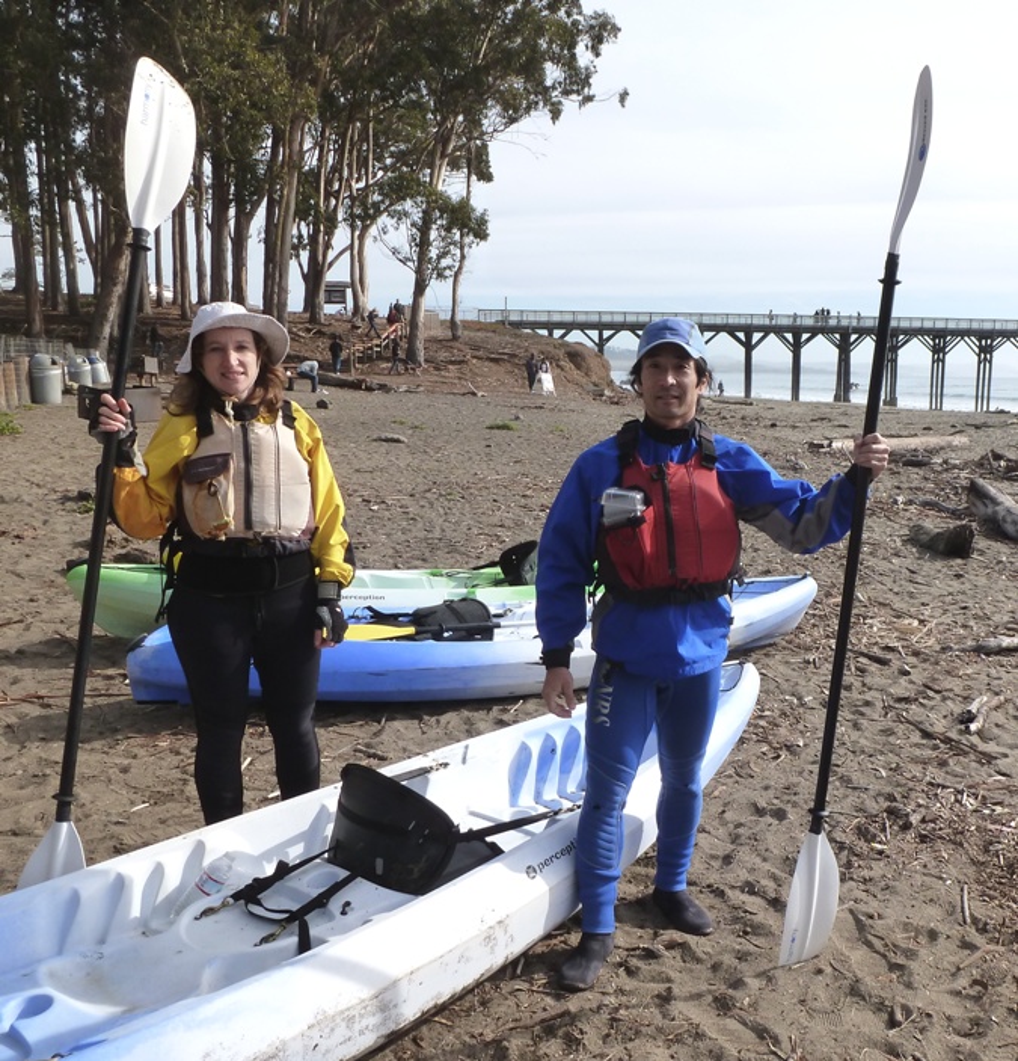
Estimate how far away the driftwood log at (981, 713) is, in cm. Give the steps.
Opposite edges: (1003, 694), (968, 734)
Physical size ~ 23.9 cm
Size in pixels = sqrt((1003 - 968)**2 + (734 - 694)**2) = 53 px
Focal length ~ 1070 px
Distance = focal length * physical size / size in pixels = 1070 * 23.9 / 53 = 482.5 cm
